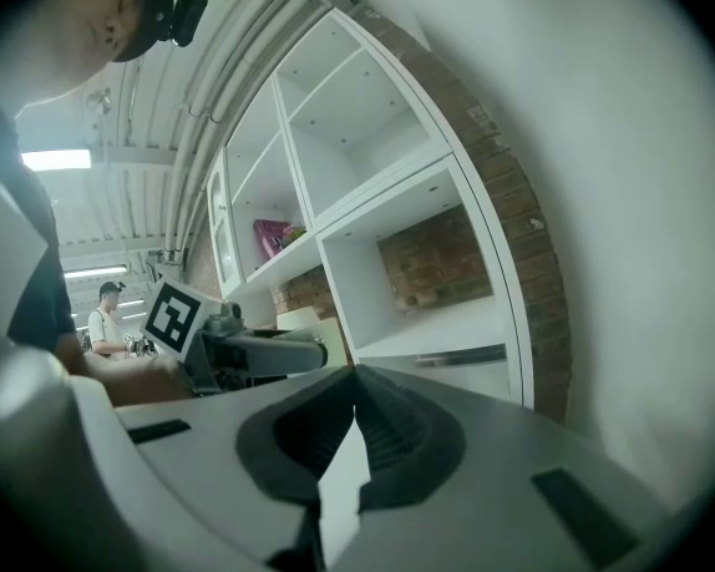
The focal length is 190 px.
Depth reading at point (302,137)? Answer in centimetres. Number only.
38.9
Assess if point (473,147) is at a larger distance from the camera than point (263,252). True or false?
False
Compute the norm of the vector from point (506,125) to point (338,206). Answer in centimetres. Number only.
53.7
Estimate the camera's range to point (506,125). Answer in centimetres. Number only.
33.2
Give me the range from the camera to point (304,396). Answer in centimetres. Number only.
7.0
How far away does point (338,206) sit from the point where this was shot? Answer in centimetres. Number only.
32.1
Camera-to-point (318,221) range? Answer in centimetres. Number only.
35.6
